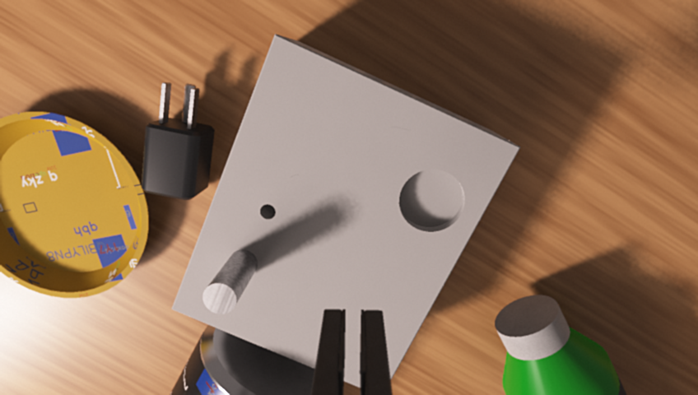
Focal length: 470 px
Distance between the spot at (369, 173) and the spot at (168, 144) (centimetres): 9.0 centimeters
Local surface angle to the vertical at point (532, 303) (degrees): 0°
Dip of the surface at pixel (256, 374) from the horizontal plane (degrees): 90°
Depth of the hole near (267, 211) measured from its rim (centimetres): 0.9 centimeters
